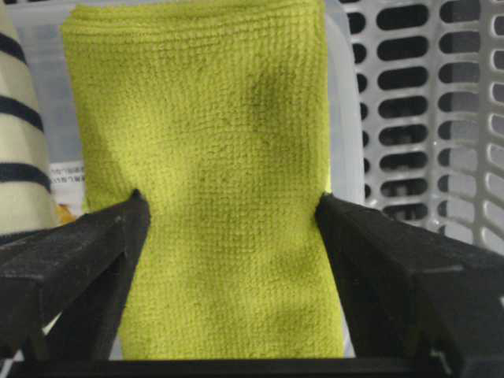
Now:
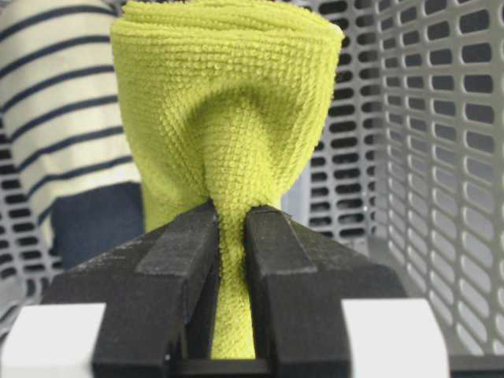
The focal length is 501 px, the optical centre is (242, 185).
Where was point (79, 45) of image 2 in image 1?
out of view
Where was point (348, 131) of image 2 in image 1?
[417, 115]
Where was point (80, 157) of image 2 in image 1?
out of view
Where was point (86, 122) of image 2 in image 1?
out of view
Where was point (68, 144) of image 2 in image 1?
out of view
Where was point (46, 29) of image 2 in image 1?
out of view
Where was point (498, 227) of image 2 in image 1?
out of view
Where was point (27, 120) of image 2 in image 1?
out of view
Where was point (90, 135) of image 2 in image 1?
out of view
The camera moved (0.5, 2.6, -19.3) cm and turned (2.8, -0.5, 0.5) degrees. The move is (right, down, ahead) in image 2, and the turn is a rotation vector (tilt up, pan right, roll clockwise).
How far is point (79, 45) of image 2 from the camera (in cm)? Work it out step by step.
Match in image 1: out of view, so can't triangulate
Depth ≈ 35.8 cm
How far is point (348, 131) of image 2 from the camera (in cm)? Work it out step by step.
Match in image 1: (417, 115)
Lens distortion: small
Corrected for the turn = (417, 115) rotated by (-2.8, 0.5, -0.5) degrees = (420, 138)
Parallax in x = 420 − 348 = 72 px
Pixels from centre = 420 − 242 = 178 px
Depth = (focal length × move right − pixels from centre × move ahead) ÷ parallax = (501 × 0.5 − 178 × (-19.3)) ÷ 72 = (250.5 − (-3435.4)) ÷ 72 = 3685.9 ÷ 72 = 51.2 cm
